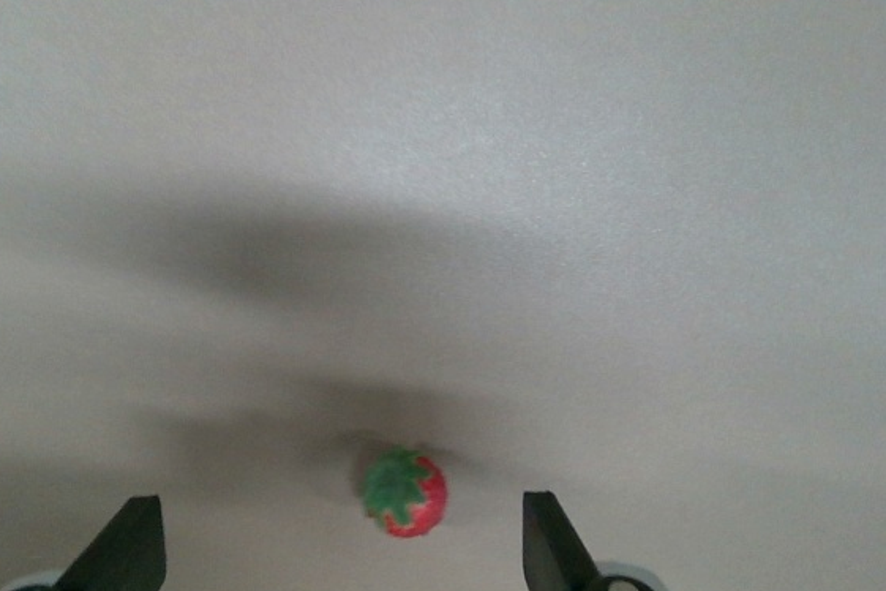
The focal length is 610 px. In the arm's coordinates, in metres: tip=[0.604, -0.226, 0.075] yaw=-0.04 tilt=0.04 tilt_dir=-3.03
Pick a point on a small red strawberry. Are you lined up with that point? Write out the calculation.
Small red strawberry: pixel (403, 484)
Going straight down, the gripper lands at: (362, 410)
Error right in the image ~ 0.016 m
Error up in the image ~ -0.019 m
Image right, in the arm's axes = (cos(yaw), sin(yaw)) = (cos(-0.04), sin(-0.04)) = (0.999, -0.040)
Image up, in the arm's axes = (-sin(yaw), cos(yaw)) = (0.040, 0.999)
Move = error right * image right + error up * image up = 0.016 * (0.999, -0.040) + (-0.019) * (0.040, 0.999) = (0.015, -0.020) m
Target = tip + move = (0.604, -0.226) + (0.015, -0.020) = (0.619, -0.246) m
Distance to move = sqrt(0.015**2 + (-0.020)**2) = 0.025 m
Lined up (within 0.02 m)? 0.025 >= 0.02, so no
